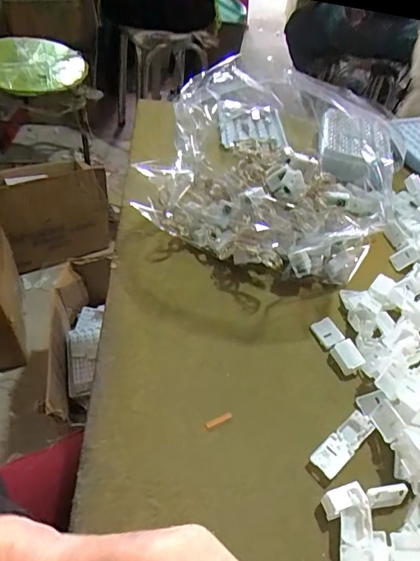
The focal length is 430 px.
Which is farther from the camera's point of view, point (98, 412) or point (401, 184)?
point (401, 184)

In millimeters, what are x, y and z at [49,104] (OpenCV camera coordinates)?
(-528, -579, 1425)

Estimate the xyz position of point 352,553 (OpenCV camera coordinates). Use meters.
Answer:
(0.085, 0.162, 0.257)

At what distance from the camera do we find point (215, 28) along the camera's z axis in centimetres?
152.6

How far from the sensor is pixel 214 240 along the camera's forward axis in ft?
1.412

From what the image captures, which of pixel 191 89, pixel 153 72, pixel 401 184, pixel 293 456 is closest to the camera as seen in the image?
pixel 293 456

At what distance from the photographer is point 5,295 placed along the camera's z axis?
116.3 cm

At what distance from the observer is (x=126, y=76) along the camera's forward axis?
67.31 inches

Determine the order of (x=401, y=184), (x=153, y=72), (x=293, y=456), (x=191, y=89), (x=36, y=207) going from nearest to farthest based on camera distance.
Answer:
(x=293, y=456) → (x=191, y=89) → (x=401, y=184) → (x=36, y=207) → (x=153, y=72)

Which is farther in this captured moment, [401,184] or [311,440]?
[401,184]

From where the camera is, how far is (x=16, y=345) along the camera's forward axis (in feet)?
3.340

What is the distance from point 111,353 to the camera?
0.347 metres

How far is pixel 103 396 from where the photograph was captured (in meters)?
0.322

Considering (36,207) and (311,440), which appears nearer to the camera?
(311,440)

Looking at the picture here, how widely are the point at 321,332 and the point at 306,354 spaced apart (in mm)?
27

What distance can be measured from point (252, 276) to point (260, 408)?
5.46 inches

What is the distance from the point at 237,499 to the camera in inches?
11.05

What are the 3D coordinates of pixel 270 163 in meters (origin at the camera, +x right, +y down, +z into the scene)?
(0.062, -0.121, 0.449)

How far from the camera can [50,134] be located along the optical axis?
5.422ft

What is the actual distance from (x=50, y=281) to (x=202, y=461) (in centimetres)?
113.2

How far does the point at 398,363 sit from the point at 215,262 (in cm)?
18.9

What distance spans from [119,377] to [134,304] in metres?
0.075

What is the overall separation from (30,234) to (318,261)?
102.6 centimetres
